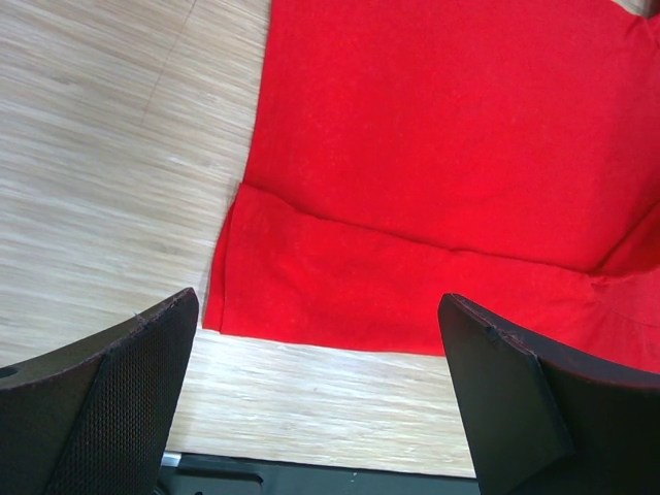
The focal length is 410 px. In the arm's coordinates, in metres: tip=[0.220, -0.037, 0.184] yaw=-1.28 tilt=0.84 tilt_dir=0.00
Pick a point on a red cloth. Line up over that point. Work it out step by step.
Red cloth: at (464, 149)
Spot straight below the gripper: (255, 255)
Offset right in the picture ≈ 0.184 m
Offset up in the picture ≈ 0.090 m
Picture right, in the arm's axes = (cos(yaw), sin(yaw)) = (cos(-1.28), sin(-1.28)) = (0.287, -0.958)
Picture up, in the arm's axes = (-sin(yaw), cos(yaw)) = (0.958, 0.287)
Move = offset right × picture right + offset up × picture up = 0.184 × (0.287, -0.958) + 0.090 × (0.958, 0.287) = (0.139, -0.150) m
New position = tip + move = (0.220, -0.037) + (0.139, -0.150) = (0.359, -0.187) m
Distance to move = √(0.139² + (-0.150)²) = 0.205 m
Lined up to begin with (within 0.02 m)? 0.205 ≥ 0.02, so no
